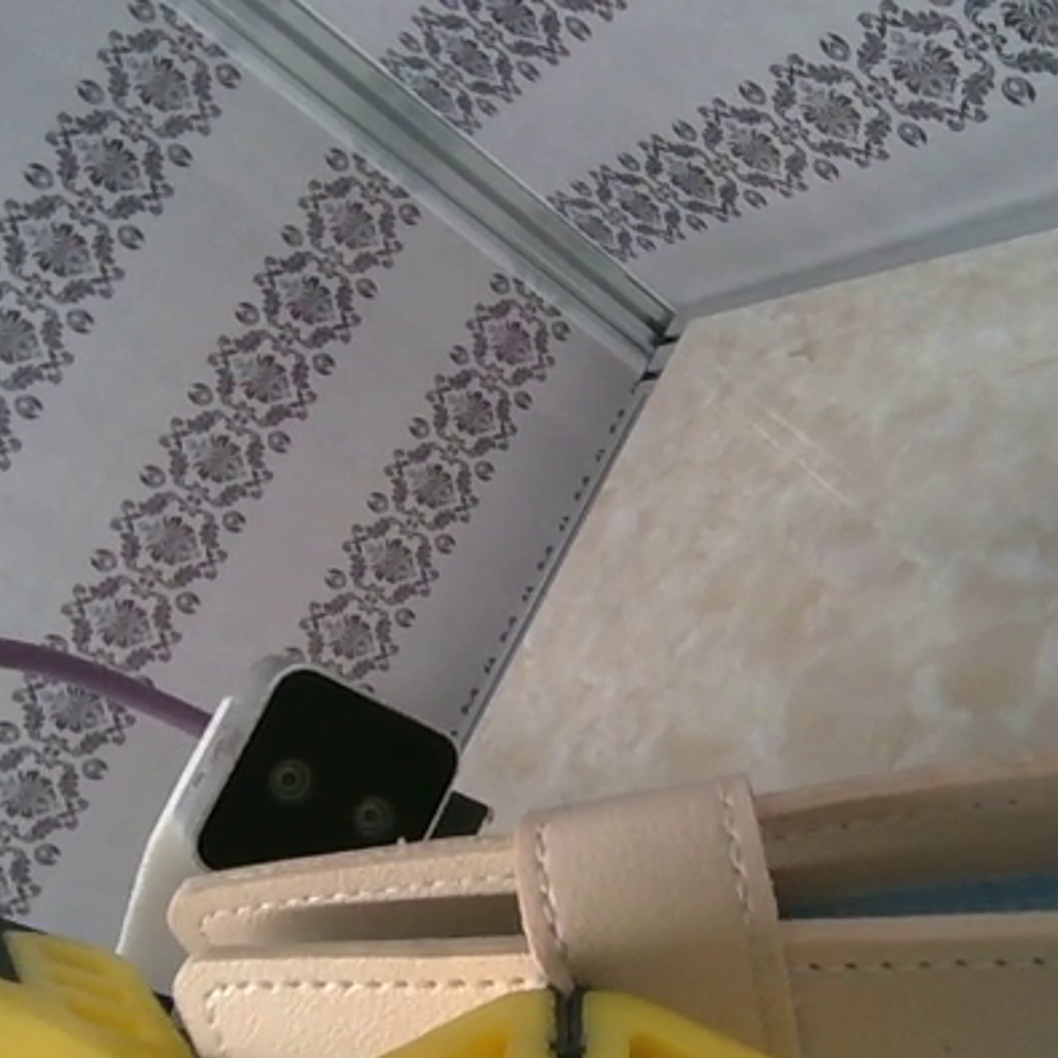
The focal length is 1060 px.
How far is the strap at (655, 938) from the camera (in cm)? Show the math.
True size ≈ 2.2 cm
Edge pixels: (538, 960), (777, 916)
Apparent size = √((777 − 538)² + (960 − 916)²) = 243 px
Distance from the camera = focal length × true size / apparent size = 1060 × 2.2 / 243 = 9.6 cm
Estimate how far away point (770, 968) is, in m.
0.091
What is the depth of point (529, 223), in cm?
72.0
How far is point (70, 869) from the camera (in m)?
0.663
